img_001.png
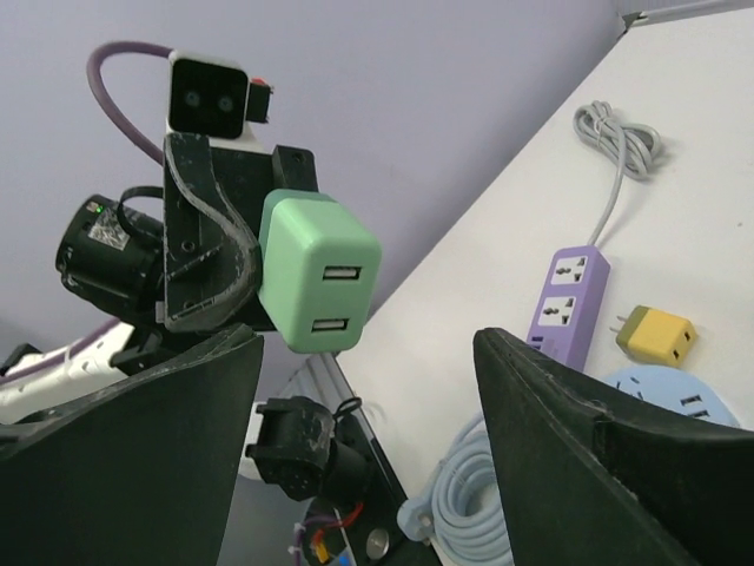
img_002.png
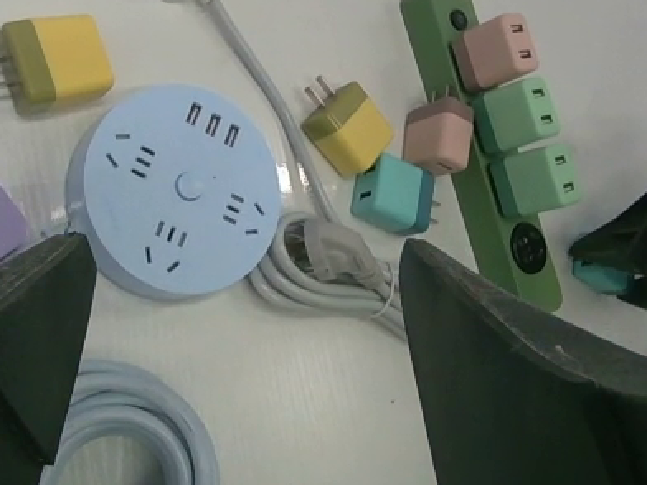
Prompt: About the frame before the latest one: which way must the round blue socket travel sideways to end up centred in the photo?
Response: left

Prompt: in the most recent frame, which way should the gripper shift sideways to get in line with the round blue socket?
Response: left

